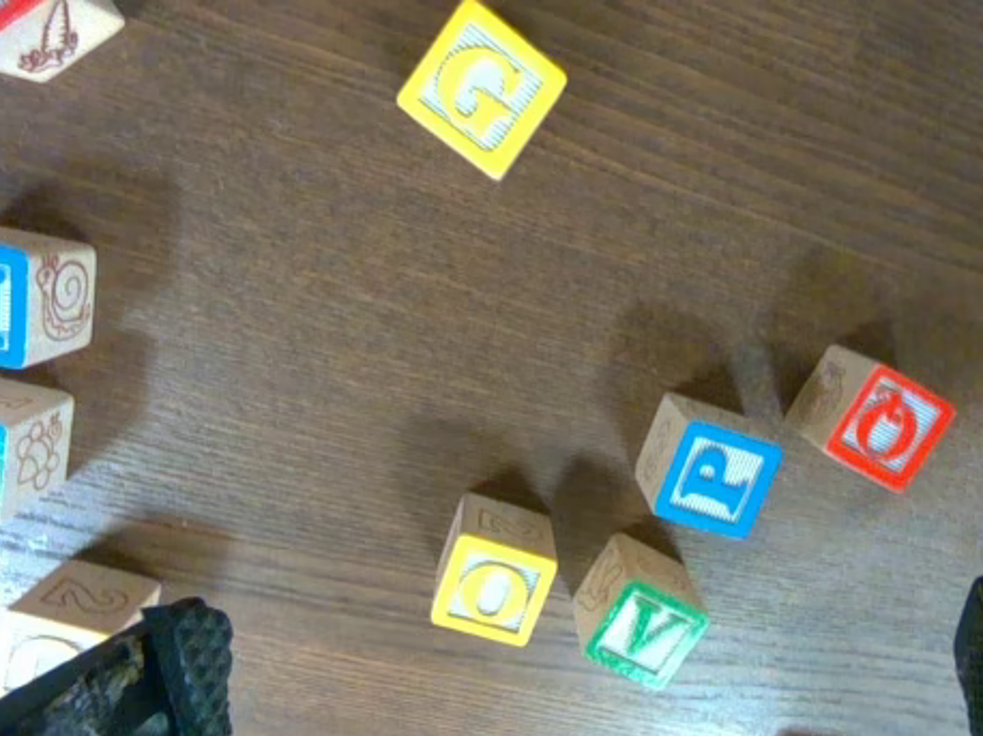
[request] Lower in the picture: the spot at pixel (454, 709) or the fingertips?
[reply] In the picture, the spot at pixel (454, 709) appears lower than the fingertips.
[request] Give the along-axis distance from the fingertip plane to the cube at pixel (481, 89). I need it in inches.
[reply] About 4.4 inches along the axis.
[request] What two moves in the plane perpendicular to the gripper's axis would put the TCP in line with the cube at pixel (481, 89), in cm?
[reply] It's 2.1 centimetres to the left and 6.3 centimetres up.
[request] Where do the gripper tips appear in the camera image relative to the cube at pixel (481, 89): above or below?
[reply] In the camera image, the gripper tips are below the cube at pixel (481, 89).
